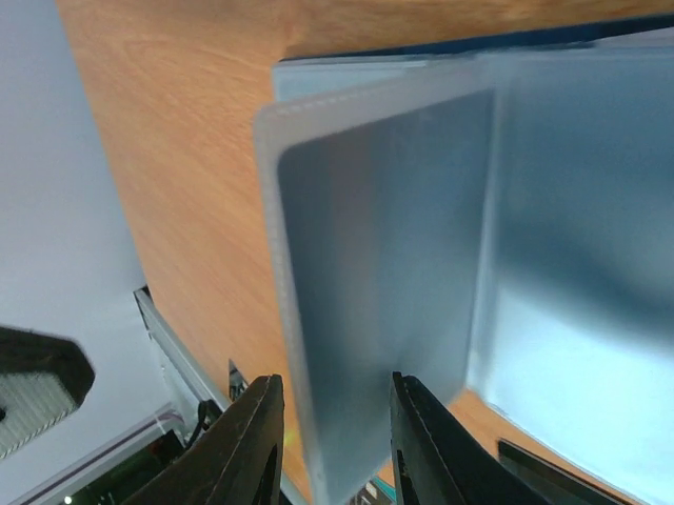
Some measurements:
(1) How far into the scene is pixel (668, 244), counting from the camera?
(A) 2.1cm
(B) 7.5cm
(C) 4.0cm
(D) 14.0cm
Solution: B
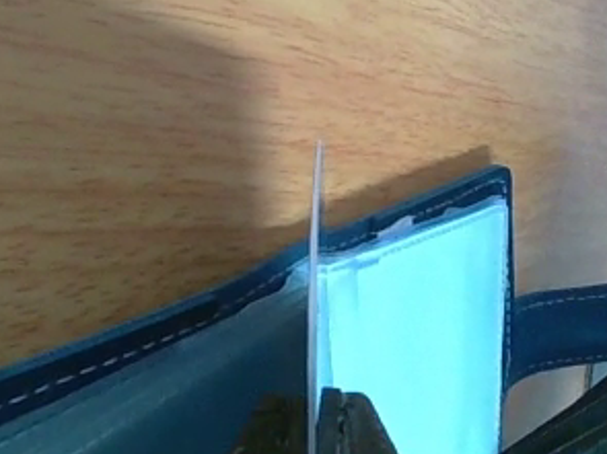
(2) How far into the scene is pixel (573, 319), counting from the camera?
(A) 11.1cm
(B) 20.3cm
Solution: B
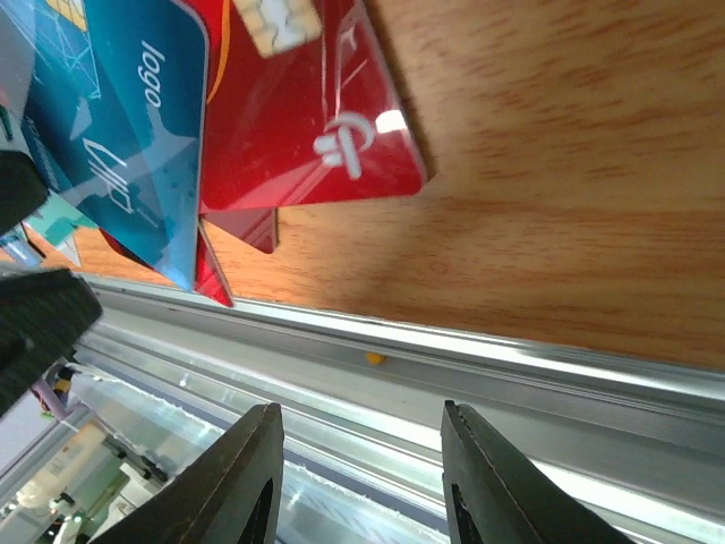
(3) How far into the scene is pixel (361, 442), counting from the camera?
(A) 14.0cm
(B) 4.2cm
(C) 7.6cm
(D) 2.3cm
Solution: A
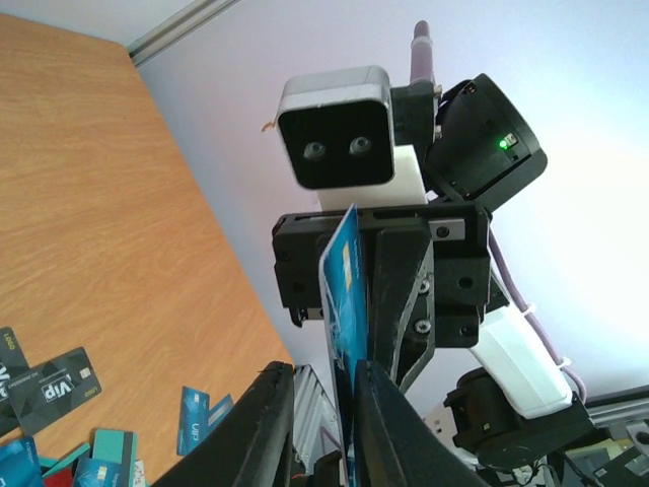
(4) How far into the scene is pixel (580, 87), counting from the camera?
(A) 167.7cm
(B) 102.4cm
(C) 274.6cm
(D) 62.5cm
Solution: D
